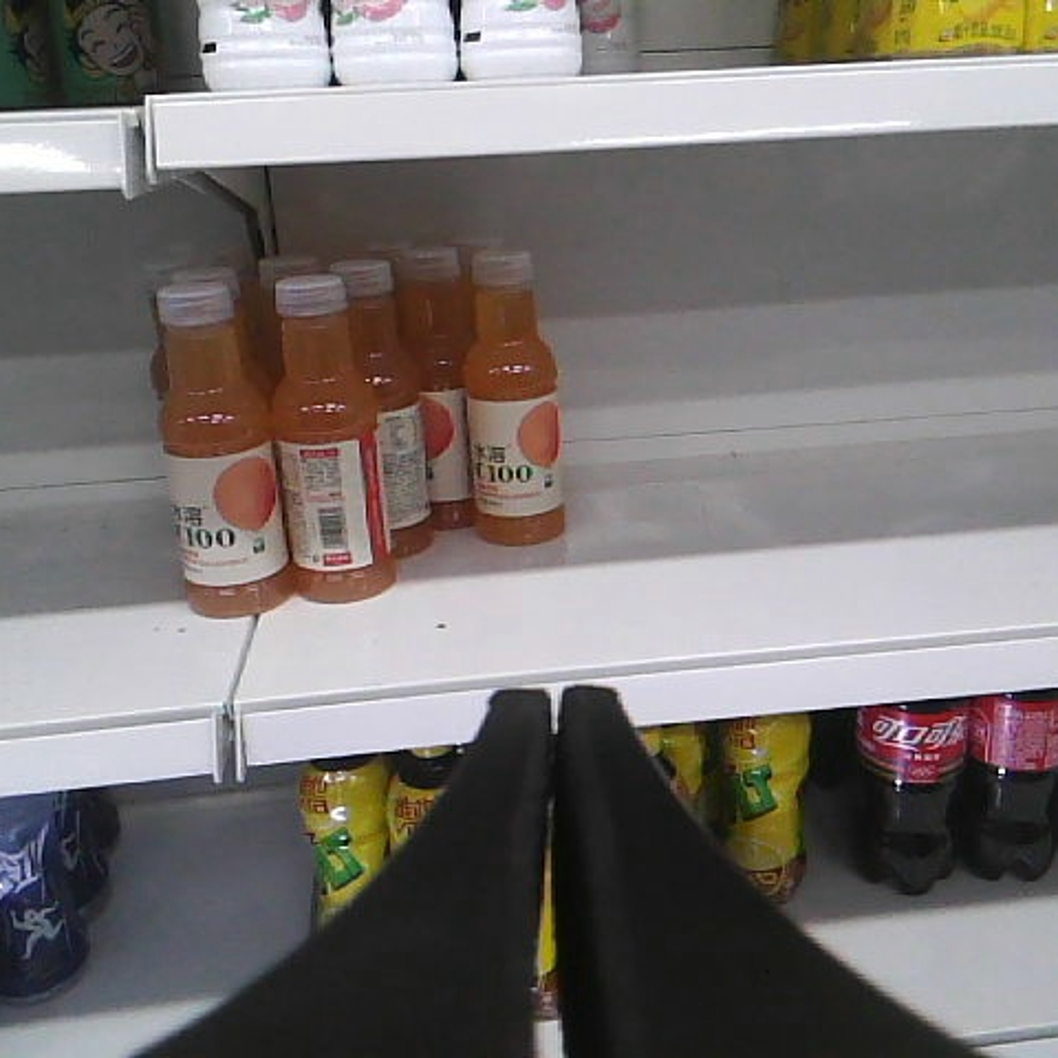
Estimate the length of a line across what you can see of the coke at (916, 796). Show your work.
Physical size ≈ 6.2 cm
Edge pixels: (865, 796), (951, 796)
Size in the image = 951 - 865 = 86 px
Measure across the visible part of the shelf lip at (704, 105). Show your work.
Physical size ≈ 3.0 cm
Edge pixels: (703, 71), (706, 141)
Size in the image = √((706 - 703)² + (141 - 71)²) = 70 px
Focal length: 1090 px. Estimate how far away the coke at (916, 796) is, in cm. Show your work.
Distance = focal length × physical size / size in the image = 1090 × 6.2 / 86 = 78.6 cm
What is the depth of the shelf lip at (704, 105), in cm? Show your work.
Distance = focal length × physical size / size in the image = 1090 × 3.0 / 70 = 46.7 cm
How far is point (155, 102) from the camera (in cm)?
46.0
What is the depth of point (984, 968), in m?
0.777
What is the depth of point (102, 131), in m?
0.465
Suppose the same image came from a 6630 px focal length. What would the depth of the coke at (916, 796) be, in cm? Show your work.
Distance = focal length × physical size / size in the image = 6630 × 6.2 / 86 = 478.0 cm
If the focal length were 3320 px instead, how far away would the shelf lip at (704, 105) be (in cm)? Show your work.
Distance = focal length × physical size / size in the image = 3320 × 3.0 / 70 = 142.3 cm
